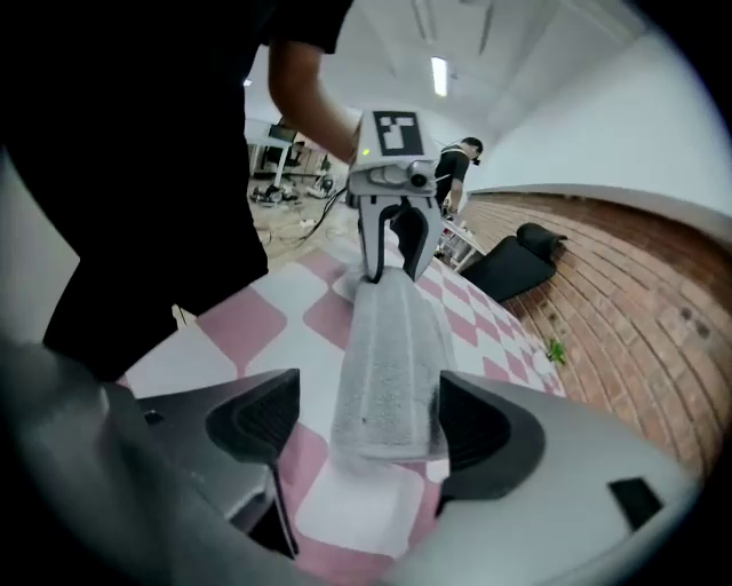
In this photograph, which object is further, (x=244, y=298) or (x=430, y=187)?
(x=430, y=187)

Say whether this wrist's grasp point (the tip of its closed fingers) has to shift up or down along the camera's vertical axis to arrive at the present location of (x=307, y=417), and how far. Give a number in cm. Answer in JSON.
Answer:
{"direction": "down", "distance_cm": 4.0}

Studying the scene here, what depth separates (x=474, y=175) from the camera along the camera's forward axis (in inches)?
111.62

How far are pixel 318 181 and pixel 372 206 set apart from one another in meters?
3.64

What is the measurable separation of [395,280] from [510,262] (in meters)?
0.99

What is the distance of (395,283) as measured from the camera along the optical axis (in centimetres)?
17.5

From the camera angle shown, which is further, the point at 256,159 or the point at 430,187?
the point at 256,159

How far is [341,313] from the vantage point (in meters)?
0.19

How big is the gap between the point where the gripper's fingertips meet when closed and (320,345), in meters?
0.06

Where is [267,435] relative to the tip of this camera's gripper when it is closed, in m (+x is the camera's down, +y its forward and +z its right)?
(0.007, -0.054, -0.034)

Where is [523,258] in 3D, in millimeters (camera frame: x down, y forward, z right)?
(-166, 725, 827)

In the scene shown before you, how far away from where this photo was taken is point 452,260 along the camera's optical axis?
1.55 meters

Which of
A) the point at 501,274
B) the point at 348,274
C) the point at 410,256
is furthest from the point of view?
the point at 501,274

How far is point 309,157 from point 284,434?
405.5 centimetres

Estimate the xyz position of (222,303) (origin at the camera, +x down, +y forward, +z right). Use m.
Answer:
(0.013, 0.133, -0.135)

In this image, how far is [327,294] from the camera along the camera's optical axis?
0.668 feet

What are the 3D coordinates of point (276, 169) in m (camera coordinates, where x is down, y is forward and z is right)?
(-2.122, 2.496, -1.619)

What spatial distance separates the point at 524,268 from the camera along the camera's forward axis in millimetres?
683

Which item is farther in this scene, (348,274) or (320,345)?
(348,274)

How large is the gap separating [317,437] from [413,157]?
0.854ft

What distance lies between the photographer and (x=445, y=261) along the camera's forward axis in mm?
956

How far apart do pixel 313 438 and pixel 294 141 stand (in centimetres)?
387.1

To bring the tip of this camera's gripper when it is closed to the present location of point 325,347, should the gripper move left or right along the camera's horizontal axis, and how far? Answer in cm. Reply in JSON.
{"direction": "left", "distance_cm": 3.2}

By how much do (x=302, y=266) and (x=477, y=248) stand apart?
162.1 centimetres

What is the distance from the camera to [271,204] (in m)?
1.87

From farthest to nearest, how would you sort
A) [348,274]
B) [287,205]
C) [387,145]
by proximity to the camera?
[287,205], [348,274], [387,145]

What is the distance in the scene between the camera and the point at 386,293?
0.544 ft
